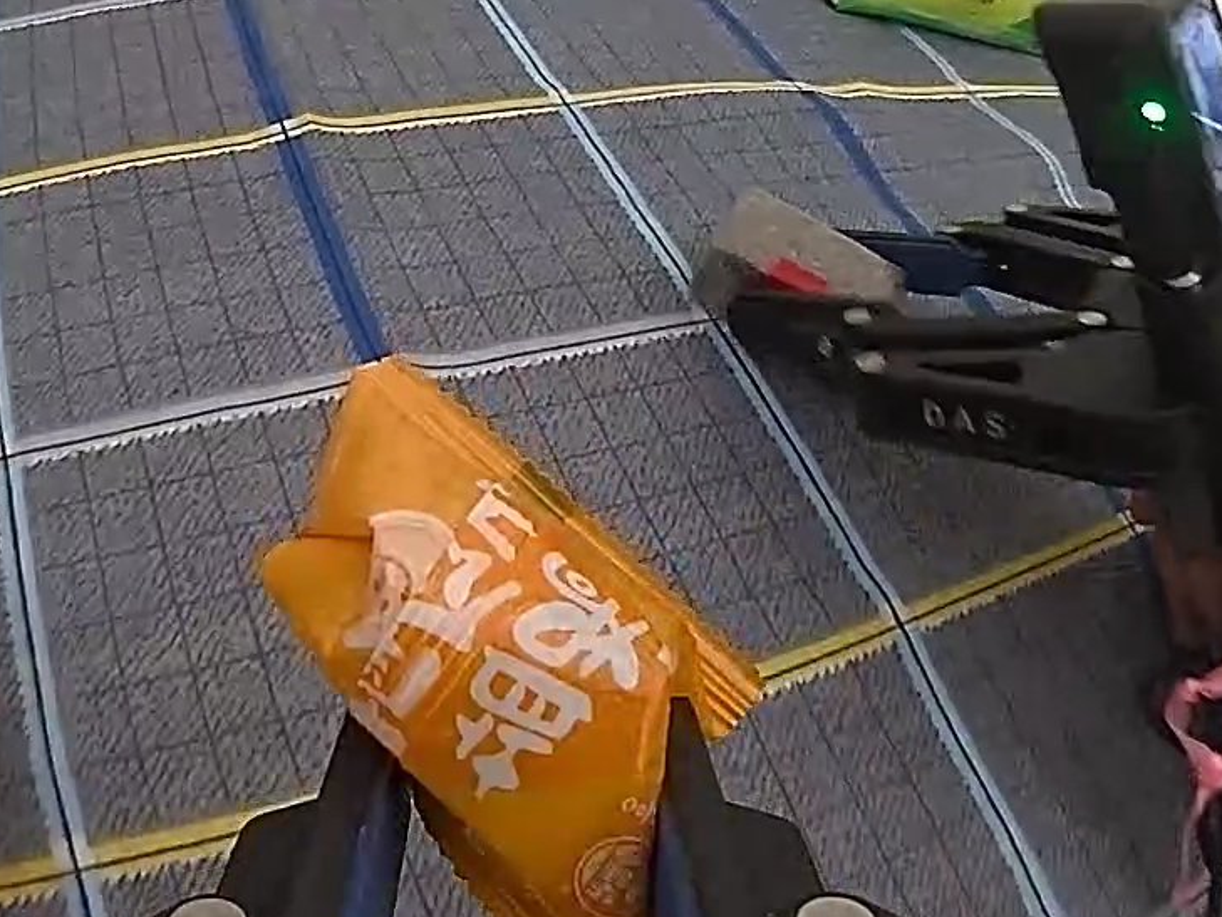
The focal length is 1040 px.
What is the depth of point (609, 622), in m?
0.10
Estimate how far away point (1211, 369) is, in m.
0.18
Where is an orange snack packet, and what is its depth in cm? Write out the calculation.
Pixel: (470, 609)
Edge pixels: (400, 761), (657, 582)
Span in pixels = √((657 - 400)² + (761 - 582)²) = 313 px
Real span ≈ 3.2 cm
Distance from the camera = focal length × real span / span in pixels = 1040 × 3.2 / 313 = 10.6 cm
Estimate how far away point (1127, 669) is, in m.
0.26
